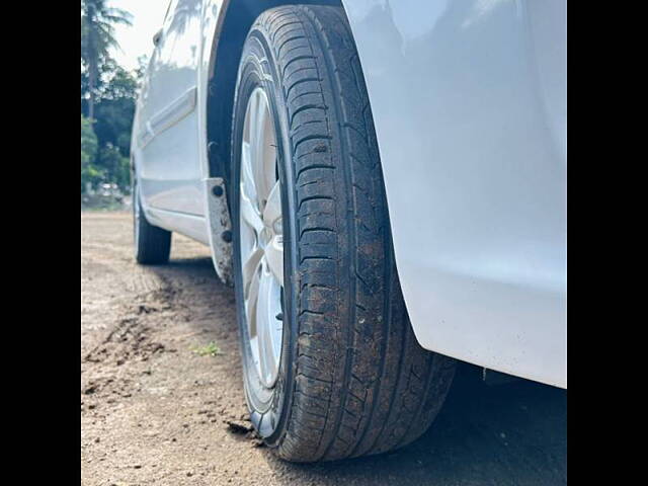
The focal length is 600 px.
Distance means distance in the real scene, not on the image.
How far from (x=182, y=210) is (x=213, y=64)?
884mm

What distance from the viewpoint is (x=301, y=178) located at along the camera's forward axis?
3.62 ft

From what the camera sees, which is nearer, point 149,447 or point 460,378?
point 149,447

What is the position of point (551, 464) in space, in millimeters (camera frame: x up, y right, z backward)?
(-472, 485, -1289)

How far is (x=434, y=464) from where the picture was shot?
1279 mm

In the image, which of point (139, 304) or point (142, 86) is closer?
point (139, 304)

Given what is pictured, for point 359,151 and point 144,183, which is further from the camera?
point 144,183

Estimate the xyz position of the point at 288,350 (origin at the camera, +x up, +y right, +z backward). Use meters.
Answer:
(-0.21, -0.07, -1.15)

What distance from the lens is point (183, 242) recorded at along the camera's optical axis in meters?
6.28

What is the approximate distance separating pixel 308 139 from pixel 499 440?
83 cm

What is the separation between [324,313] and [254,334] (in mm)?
609

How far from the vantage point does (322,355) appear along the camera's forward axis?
1063 millimetres

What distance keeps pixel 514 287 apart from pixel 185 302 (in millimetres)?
2485

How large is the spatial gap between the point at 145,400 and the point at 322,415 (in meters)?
0.80

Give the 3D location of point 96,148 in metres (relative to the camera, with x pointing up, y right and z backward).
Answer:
(3.77, -9.05, -24.05)

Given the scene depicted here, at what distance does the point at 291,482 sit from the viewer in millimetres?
1217

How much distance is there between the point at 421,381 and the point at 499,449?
387mm

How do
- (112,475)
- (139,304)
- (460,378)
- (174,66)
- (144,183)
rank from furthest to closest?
(144,183), (139,304), (174,66), (460,378), (112,475)

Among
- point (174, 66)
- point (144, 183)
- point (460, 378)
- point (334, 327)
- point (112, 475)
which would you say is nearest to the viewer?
point (334, 327)

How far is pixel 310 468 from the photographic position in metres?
1.26

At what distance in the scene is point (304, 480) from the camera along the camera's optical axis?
1.22 metres

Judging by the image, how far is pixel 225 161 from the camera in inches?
75.6

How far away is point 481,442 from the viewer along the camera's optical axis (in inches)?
53.9
